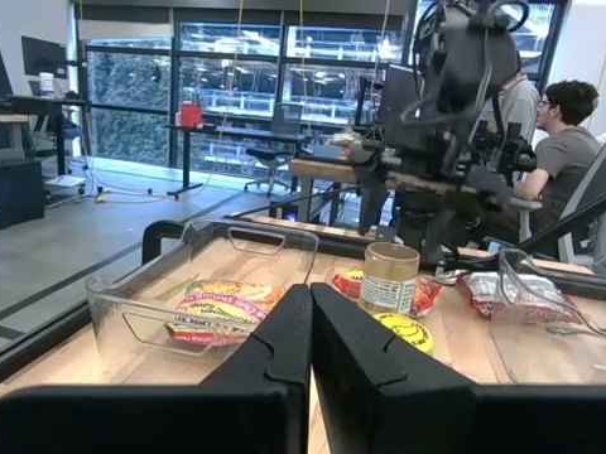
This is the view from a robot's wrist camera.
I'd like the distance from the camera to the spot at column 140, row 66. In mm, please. ~4858 millimeters.
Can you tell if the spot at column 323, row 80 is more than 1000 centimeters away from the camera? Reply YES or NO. NO.
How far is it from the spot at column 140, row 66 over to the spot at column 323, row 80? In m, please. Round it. ~2.25 meters.
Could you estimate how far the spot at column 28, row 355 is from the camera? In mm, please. ~375 millimeters.
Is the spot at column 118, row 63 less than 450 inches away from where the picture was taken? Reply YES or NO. YES.
